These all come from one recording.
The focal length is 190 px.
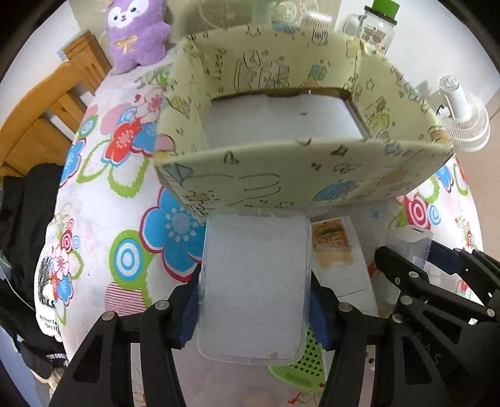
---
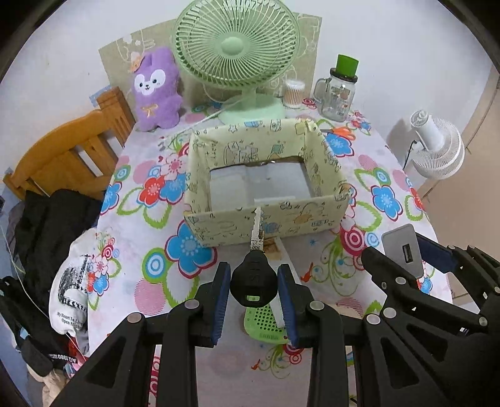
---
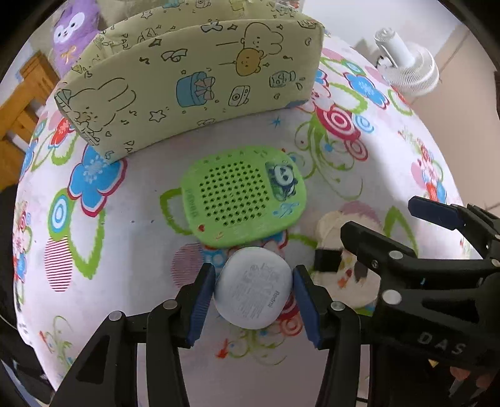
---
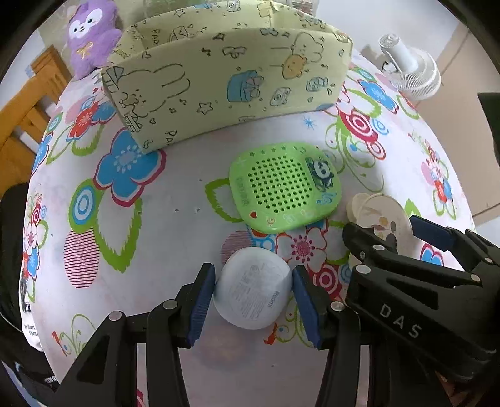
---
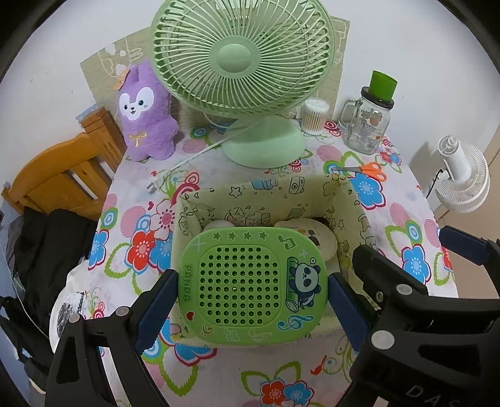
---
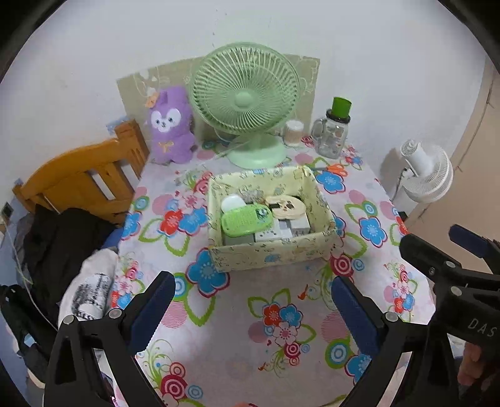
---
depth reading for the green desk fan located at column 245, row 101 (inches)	12.0
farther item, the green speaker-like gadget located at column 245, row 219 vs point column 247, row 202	point column 247, row 202
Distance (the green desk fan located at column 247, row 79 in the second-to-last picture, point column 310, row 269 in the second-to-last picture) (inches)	7.7
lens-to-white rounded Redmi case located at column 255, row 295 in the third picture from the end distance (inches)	4.1
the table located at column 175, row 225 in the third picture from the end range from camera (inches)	5.5
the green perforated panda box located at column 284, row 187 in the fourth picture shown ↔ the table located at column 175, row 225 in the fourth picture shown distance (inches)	3.5
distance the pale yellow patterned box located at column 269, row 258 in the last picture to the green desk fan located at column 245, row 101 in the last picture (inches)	11.1
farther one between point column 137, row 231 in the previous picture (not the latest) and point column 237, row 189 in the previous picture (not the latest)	point column 137, row 231 in the previous picture (not the latest)
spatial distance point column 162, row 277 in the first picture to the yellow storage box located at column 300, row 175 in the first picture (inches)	5.4
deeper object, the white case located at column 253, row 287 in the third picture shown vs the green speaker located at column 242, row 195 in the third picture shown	green speaker
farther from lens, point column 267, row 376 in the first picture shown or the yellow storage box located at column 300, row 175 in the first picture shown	point column 267, row 376 in the first picture shown
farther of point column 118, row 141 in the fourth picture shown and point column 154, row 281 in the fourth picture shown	point column 118, row 141 in the fourth picture shown
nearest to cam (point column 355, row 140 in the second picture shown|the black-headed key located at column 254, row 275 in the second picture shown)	black-headed key located at column 254, row 275 in the second picture shown
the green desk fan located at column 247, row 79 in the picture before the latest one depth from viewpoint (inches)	6.6
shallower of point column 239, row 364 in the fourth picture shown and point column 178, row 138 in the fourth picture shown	point column 239, row 364 in the fourth picture shown
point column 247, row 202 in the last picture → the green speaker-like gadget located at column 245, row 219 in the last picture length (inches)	2.8
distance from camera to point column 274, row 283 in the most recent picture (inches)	13.0
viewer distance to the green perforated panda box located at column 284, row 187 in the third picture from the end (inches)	5.7
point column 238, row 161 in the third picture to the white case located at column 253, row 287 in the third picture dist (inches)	3.6
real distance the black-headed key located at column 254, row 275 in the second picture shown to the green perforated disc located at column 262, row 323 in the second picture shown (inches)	5.1
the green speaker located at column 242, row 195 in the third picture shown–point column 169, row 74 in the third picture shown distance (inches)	3.9
